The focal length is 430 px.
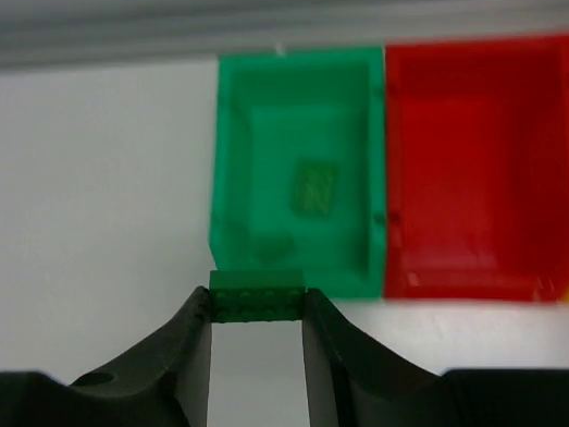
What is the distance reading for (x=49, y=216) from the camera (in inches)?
16.05

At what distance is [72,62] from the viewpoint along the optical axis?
1.460 ft

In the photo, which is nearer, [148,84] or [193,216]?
[193,216]

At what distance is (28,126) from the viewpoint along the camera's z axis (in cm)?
43.0

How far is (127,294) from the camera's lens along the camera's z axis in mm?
380

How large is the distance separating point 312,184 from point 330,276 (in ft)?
0.281

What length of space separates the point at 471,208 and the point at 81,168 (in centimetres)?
35.7

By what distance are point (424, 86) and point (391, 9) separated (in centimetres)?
11.2

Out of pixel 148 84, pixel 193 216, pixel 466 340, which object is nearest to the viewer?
pixel 466 340

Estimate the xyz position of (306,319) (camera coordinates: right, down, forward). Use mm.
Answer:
(7, 33, 132)

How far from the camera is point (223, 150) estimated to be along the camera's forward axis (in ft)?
1.015

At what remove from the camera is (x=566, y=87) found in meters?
0.281

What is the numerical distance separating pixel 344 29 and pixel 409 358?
0.300 m

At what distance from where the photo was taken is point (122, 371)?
75 mm

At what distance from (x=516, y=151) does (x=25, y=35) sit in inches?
19.95

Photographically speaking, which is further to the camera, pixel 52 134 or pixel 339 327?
pixel 52 134

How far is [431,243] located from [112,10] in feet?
1.269

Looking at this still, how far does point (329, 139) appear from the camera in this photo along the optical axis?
37.6 centimetres

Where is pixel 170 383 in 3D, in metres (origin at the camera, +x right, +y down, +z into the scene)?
(-0.020, 0.029, 0.071)

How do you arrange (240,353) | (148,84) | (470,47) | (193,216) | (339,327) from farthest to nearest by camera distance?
(148,84), (193,216), (240,353), (470,47), (339,327)

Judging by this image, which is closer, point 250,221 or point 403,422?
point 403,422

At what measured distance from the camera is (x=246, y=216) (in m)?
0.360

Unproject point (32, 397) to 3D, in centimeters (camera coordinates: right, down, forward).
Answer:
(-2.1, 1.5, 3.4)
